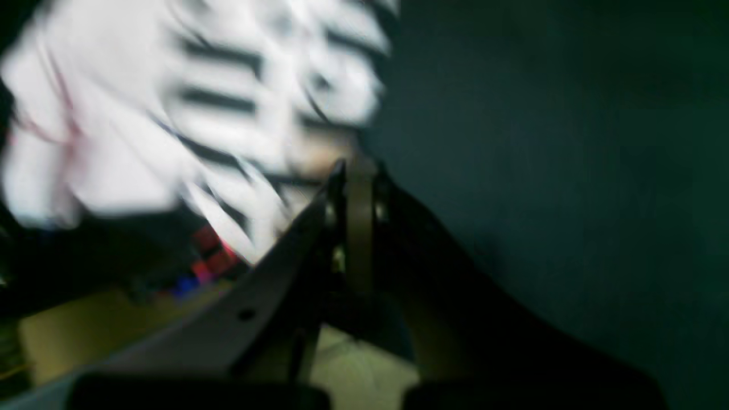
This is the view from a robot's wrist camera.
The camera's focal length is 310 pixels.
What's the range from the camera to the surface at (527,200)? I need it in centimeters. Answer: It's 17.0 cm away.
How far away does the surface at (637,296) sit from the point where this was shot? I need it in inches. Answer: Its depth is about 6.1 in.
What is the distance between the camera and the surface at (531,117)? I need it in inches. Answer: Roughly 6.5 in.
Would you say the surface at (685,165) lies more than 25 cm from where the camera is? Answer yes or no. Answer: No
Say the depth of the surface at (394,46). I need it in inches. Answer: I'd say 7.4 in.
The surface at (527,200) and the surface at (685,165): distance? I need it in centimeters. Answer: Around 6.8 cm.
